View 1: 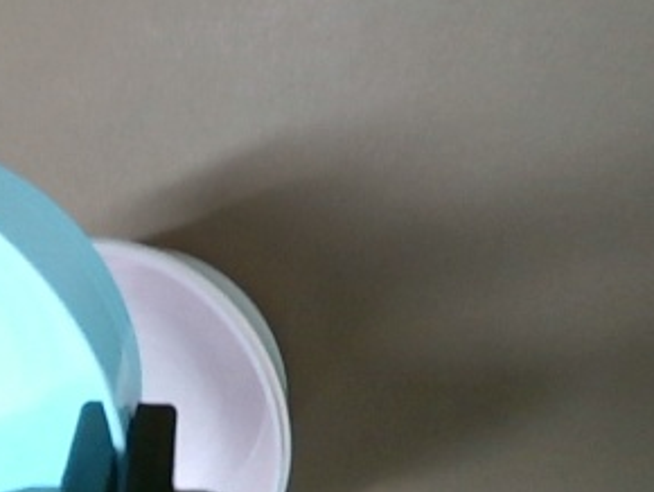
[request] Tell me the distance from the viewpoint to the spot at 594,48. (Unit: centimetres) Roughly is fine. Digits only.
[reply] 28
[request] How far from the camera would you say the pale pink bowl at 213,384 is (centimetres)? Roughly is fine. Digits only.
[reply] 28
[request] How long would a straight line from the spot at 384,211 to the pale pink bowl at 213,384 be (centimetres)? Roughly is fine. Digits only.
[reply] 8
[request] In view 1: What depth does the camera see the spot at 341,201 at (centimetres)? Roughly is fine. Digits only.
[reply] 30
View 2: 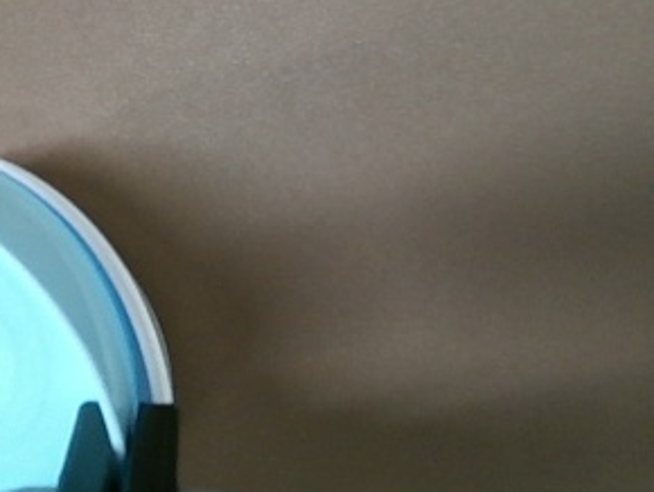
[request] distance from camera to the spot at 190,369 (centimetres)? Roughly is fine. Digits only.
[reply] 22
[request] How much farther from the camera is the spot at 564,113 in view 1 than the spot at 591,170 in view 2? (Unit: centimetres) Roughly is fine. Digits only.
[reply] 8
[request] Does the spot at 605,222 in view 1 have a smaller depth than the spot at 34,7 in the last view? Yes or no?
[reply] no
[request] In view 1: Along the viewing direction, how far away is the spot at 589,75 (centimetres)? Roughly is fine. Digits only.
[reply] 28
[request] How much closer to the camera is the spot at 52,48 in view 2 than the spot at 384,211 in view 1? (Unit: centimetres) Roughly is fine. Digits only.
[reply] 9
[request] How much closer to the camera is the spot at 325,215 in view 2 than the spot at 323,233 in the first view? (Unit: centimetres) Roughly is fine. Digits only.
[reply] 9
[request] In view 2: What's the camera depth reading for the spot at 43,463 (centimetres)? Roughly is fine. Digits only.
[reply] 19
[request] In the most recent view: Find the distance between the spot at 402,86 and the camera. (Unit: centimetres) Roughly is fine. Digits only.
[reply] 20
